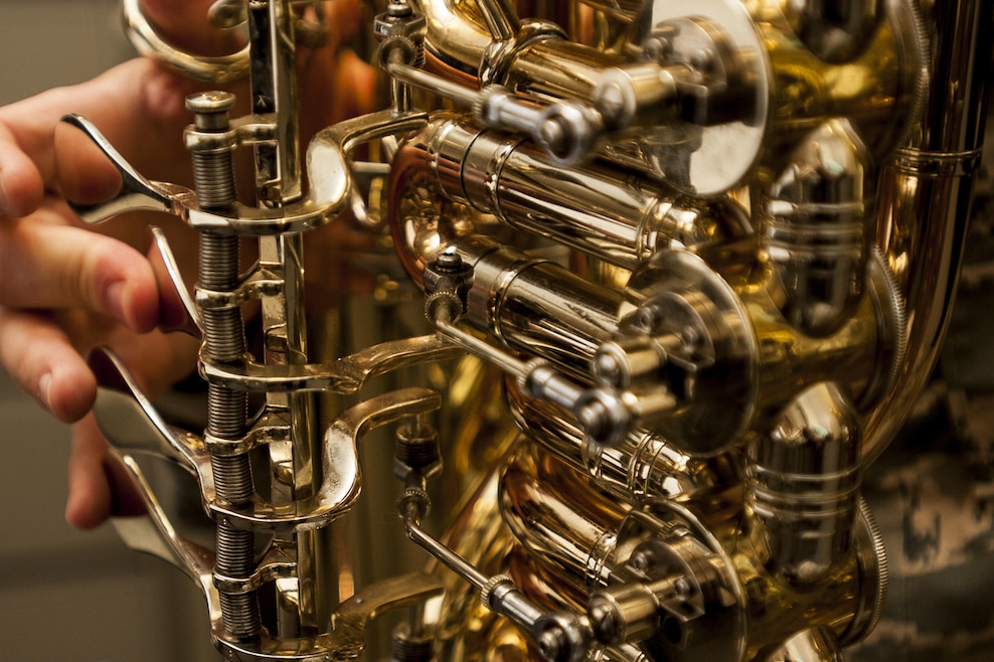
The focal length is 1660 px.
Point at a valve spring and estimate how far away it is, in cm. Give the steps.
Location: (236, 567)
Opposite edges: (229, 526), (243, 636)
Size in the image = √((243 - 229)² + (636 - 526)²) = 111 px
Real size ≈ 2.6 cm
Distance from the camera = focal length × real size / size in the image = 1660 × 2.6 / 111 = 38.9 cm
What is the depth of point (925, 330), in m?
0.365
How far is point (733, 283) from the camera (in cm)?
30.9
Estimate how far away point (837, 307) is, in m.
0.306
